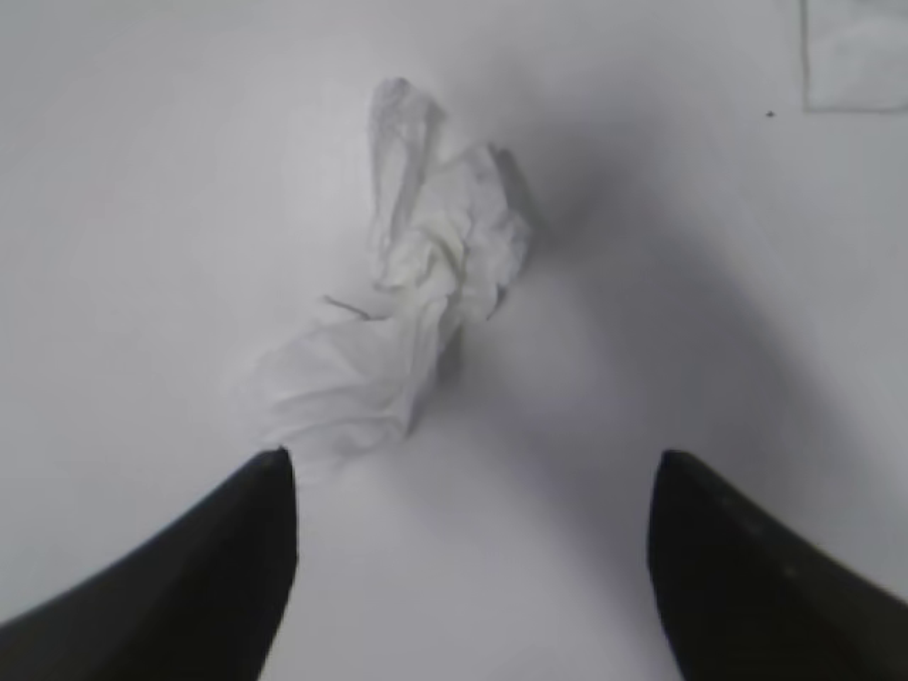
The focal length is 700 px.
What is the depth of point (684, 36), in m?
0.192
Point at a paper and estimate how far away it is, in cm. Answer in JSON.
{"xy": [338, 390], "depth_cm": 20.3}
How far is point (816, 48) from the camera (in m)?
0.193
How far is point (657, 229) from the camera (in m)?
0.200
